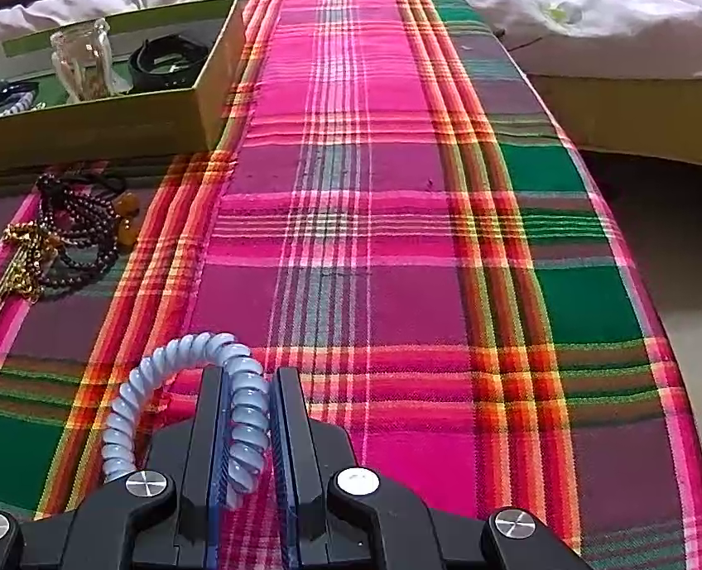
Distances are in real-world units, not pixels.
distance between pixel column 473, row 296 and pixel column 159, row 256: 120 mm
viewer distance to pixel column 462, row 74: 286 mm
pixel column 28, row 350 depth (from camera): 159 mm
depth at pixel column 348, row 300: 176 mm
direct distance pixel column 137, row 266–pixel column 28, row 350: 55 mm
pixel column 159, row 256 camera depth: 190 mm
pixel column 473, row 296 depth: 177 mm
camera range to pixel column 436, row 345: 163 mm
